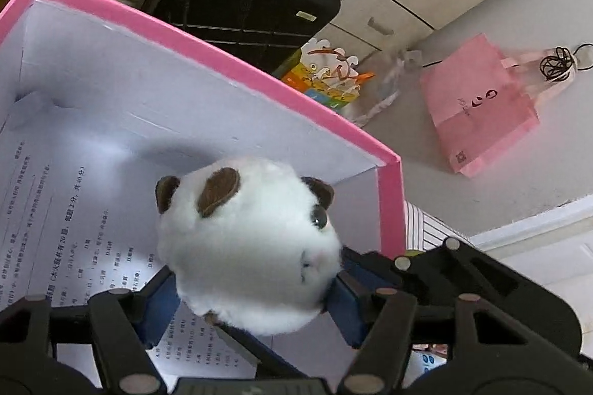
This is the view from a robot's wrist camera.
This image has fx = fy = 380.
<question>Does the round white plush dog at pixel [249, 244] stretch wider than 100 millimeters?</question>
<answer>no</answer>
